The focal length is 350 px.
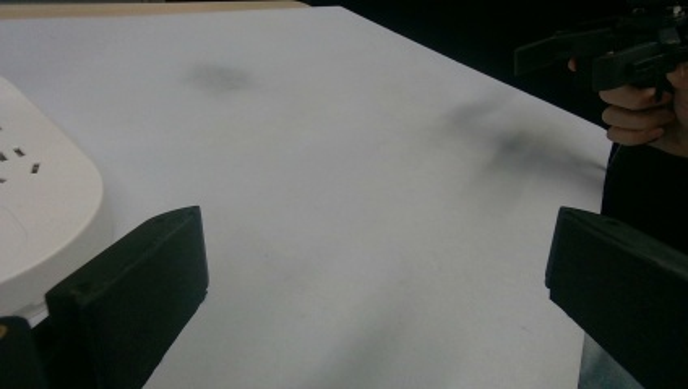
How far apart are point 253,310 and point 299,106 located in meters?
0.209

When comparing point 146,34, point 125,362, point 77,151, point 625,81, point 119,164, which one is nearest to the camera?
point 125,362

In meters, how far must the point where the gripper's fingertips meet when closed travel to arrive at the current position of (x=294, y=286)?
0.090

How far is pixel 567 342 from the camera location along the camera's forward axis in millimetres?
202

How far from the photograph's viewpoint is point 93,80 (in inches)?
10.77

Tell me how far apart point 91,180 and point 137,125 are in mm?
102

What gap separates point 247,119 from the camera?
11.39 inches

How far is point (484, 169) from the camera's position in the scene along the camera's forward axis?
1.077 ft

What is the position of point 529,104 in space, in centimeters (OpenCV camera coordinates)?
(26.3, -12.8, 49.6)

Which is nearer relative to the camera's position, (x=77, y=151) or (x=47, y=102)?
(x=77, y=151)

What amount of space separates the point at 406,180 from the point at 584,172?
233 mm

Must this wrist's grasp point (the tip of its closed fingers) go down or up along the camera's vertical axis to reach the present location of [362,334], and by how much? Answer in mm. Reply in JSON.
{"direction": "down", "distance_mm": 62}

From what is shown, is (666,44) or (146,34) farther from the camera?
(146,34)

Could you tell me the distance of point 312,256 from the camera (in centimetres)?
20.3

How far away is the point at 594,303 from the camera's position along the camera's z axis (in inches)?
2.89

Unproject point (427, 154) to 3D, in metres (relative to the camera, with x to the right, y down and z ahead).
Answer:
(0.076, -0.037, 0.322)

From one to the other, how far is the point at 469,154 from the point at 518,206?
7.1 cm

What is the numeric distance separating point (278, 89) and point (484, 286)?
0.250 m

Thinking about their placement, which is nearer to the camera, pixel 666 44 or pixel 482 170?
pixel 666 44

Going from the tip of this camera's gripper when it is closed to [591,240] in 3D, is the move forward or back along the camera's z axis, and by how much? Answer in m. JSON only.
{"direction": "back", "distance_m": 0.040}

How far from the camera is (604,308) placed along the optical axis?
71mm

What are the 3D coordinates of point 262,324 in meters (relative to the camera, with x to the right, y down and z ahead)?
(-0.039, 0.061, 0.166)

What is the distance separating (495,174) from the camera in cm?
32.7

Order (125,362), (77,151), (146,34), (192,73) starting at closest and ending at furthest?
(125,362) < (77,151) < (192,73) < (146,34)

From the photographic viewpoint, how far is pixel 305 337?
166 millimetres

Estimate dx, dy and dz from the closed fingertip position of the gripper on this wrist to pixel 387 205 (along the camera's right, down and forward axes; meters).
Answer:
(0.021, 0.000, 0.140)

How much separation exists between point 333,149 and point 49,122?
180mm
